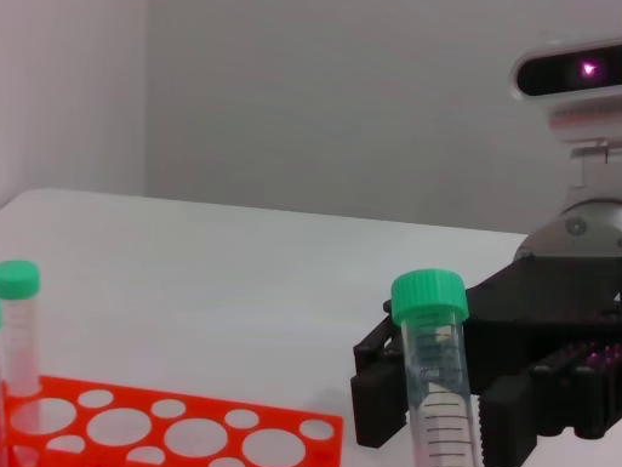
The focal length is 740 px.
### Camera-to-pixel (367, 110) range? No need to be exact. Reply in plain English.
Roughly 110 cm from the viewpoint.

### Camera-to-pixel (369, 73) range? No need to be exact. Reply in plain English.
Roughly 108 cm from the viewpoint.

### Camera-to-pixel (172, 63) range? No need to be exact. Reply in plain English.
Roughly 109 cm from the viewpoint.

### Camera-to-pixel (261, 103) range? No need to be exact. Reply in plain English.
Roughly 111 cm from the viewpoint.

### Camera-to-pixel (377, 211) range? No need to be exact. Reply in plain English.
Roughly 117 cm from the viewpoint.

### Camera-to-pixel (294, 147) range? No need to be exact. Reply in plain English.
Roughly 113 cm from the viewpoint.

